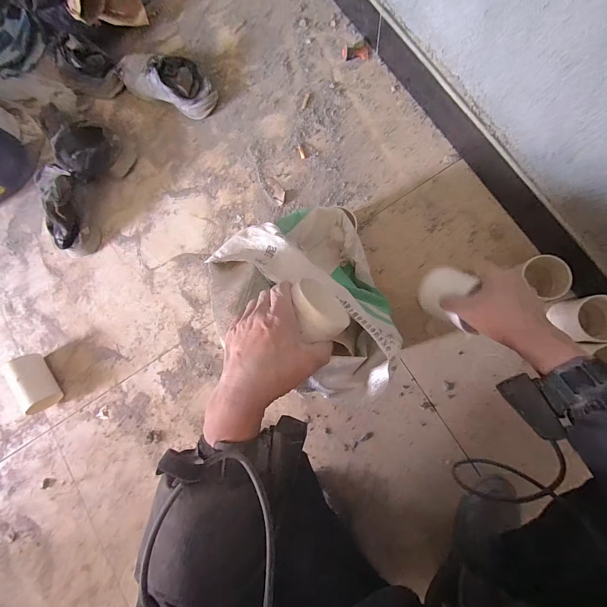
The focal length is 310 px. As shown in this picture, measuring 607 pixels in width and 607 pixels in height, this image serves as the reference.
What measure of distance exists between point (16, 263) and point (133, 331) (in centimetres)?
36.3

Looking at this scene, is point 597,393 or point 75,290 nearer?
point 597,393

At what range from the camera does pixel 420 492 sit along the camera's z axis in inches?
24.01

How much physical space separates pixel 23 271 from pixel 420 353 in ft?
3.216

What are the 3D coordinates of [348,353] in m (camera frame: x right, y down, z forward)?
(0.073, 0.081, 0.500)

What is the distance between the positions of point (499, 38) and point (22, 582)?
139.5cm

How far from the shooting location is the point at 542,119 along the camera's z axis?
1.544 ft

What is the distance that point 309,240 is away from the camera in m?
0.593

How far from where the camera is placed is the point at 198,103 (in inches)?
28.02

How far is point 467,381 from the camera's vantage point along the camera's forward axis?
0.616 metres

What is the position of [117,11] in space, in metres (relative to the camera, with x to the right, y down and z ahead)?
(-0.418, -0.656, 0.691)

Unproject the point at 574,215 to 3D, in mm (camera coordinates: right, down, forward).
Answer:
(456, -148, 516)

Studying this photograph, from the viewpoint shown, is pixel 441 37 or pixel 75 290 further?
pixel 75 290

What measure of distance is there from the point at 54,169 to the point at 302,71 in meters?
0.605

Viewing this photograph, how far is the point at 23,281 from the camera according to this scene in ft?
2.541

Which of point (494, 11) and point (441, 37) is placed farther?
point (441, 37)

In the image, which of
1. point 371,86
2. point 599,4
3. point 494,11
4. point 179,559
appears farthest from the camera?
point 371,86

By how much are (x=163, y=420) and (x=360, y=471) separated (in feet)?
1.480

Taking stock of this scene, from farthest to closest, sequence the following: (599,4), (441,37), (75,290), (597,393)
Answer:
1. (75,290)
2. (441,37)
3. (599,4)
4. (597,393)

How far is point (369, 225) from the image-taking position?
0.682m

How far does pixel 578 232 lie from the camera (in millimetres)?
526

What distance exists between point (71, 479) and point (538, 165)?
1158mm

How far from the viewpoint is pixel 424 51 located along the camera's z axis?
0.587 meters
